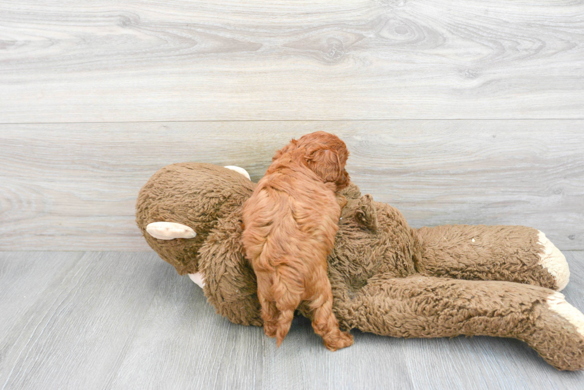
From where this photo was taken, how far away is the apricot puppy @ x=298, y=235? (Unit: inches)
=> 19.4 inches, roughly.
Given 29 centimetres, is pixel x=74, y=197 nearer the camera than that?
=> nope
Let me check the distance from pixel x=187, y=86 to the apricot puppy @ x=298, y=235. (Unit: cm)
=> ~26.8 centimetres
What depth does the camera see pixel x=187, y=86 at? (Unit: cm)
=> About 64.3 centimetres.
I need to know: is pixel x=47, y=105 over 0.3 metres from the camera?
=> yep
